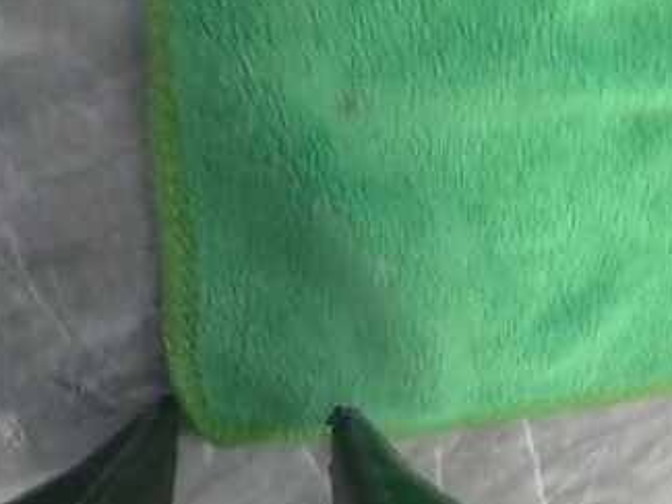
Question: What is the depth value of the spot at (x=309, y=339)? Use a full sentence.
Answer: The distance between the lens and the spot at (x=309, y=339) is 5.9 inches.

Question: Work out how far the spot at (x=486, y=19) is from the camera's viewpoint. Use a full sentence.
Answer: Along the camera's viewing axis, the spot at (x=486, y=19) is 5.4 inches out.

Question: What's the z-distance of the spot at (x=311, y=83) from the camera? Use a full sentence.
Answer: The image puts the spot at (x=311, y=83) at a depth of 5.1 inches.

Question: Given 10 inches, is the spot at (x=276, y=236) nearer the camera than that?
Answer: Yep.

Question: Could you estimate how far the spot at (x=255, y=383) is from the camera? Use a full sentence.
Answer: The spot at (x=255, y=383) has a depth from the camera of 5.9 inches.

